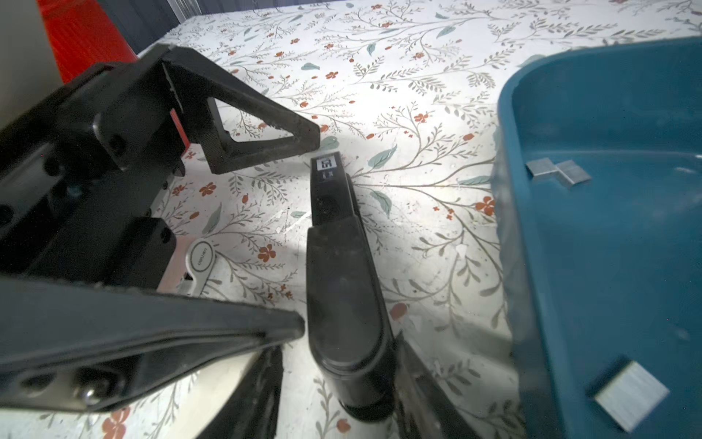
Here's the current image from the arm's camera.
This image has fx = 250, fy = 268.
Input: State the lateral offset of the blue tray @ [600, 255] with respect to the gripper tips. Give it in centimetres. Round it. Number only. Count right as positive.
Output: +15
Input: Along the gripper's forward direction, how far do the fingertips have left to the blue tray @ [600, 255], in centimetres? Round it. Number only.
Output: 5
